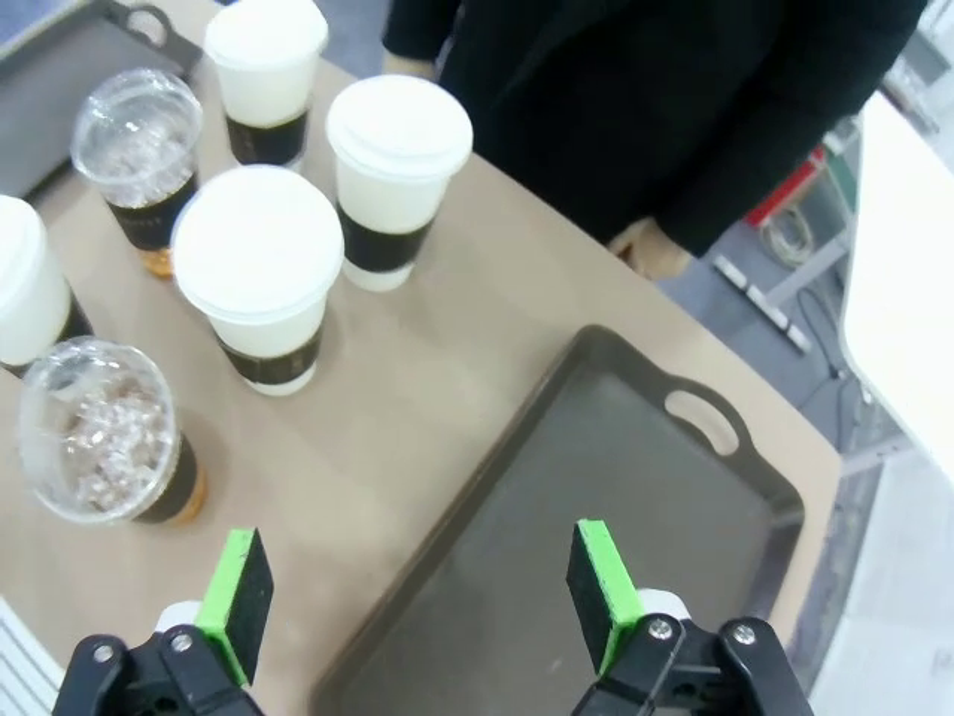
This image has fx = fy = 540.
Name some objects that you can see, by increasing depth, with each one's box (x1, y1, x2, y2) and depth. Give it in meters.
1. clear plastic cup: [16, 337, 207, 525]; 0.201 m
2. white paper cup: [0, 195, 92, 376]; 0.237 m
3. white paper cup: [173, 166, 343, 395]; 0.246 m
4. clear plastic cup: [72, 69, 203, 279]; 0.254 m
5. white paper cup: [326, 75, 473, 291]; 0.293 m
6. white paper cup: [204, 0, 328, 169]; 0.301 m
7. dark brown serving tray: [312, 327, 803, 716]; 0.362 m

